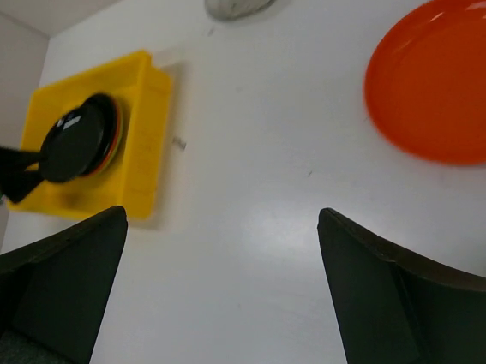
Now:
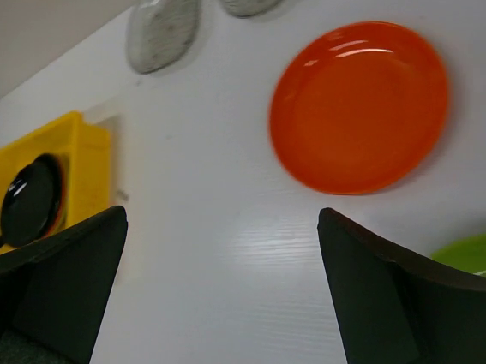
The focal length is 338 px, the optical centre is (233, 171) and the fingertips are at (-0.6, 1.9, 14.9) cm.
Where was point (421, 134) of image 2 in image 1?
out of view
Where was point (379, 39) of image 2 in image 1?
out of view
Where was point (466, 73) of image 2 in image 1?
out of view
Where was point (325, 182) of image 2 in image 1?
[426, 148]
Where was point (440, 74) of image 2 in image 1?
out of view
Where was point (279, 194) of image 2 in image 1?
[366, 158]
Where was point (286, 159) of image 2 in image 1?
[382, 121]
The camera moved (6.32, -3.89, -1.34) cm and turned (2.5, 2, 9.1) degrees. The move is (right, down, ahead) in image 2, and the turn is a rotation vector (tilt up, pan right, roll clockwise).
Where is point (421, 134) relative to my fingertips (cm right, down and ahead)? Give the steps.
Same point in image 1: out of view, so can't triangulate
Depth by eye ≈ 25.3 cm
Right of the camera = (x - centre x) * depth / focal length = (421 - 233) * 25.3 / 338 = 14.1 cm
Down from the camera = (y - centre y) * depth / focal length = (134 - 171) * 25.3 / 338 = -2.8 cm
Offset = (right, down, depth) - fingertips = (14.1, -2.8, 25.3) - (-0.6, 1.9, 14.9) = (14.7, -4.7, 10.4) cm
Between the fingers? no
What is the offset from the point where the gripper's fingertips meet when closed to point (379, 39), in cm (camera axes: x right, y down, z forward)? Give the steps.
Same point in image 1: out of view, so can't triangulate
Depth by eye ≈ 28.4 cm
Right of the camera ≈ 12.4 cm
Down from the camera ≈ -11.2 cm
Offset = (right, down, depth) - fingertips = (12.4, -11.2, 28.4) - (-0.6, 1.9, 14.9) = (13.0, -13.1, 13.5) cm
Between the fingers? no
